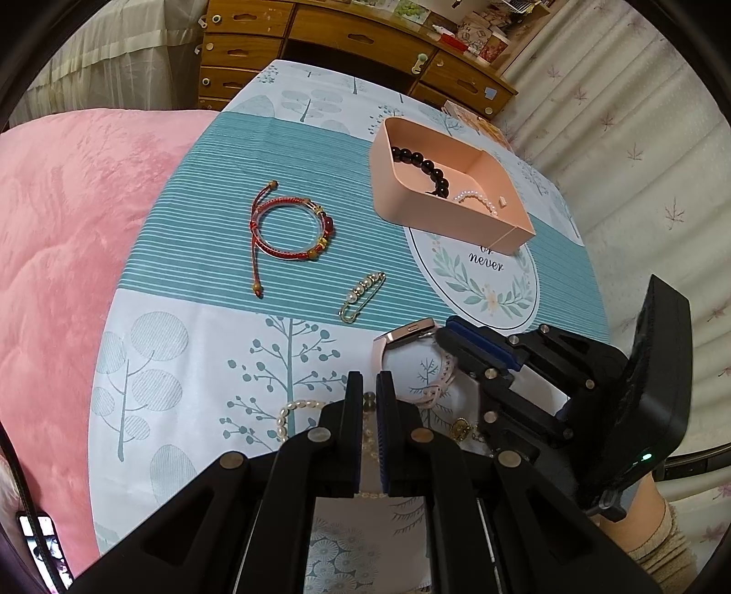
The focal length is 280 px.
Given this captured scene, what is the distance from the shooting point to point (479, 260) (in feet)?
0.914

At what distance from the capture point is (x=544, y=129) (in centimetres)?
66.2

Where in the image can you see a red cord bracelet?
(293,224)

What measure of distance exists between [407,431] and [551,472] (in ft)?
0.310

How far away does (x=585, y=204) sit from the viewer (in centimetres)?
52.0

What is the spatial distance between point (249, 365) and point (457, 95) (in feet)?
3.628

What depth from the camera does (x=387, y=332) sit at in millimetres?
202

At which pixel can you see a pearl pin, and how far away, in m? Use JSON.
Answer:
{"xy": [363, 297], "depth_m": 0.211}

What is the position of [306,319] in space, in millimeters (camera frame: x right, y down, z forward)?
(-39, 6, 189)

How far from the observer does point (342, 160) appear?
260mm

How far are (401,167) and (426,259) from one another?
0.122 m

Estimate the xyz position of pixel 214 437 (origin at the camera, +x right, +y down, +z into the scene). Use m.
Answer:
(-0.090, 0.077, 0.140)

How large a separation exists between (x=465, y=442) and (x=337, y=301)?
15.1 centimetres

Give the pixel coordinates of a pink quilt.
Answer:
(55, 229)

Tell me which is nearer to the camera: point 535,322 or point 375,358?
point 375,358

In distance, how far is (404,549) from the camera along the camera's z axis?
0.150m

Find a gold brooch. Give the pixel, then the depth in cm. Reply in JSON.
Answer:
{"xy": [459, 430], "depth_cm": 19.6}

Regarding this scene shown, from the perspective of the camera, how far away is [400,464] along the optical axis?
0.069m

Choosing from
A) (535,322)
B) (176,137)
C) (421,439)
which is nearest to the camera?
(421,439)

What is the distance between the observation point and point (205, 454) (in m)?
0.134

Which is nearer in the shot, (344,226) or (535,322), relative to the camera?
(344,226)
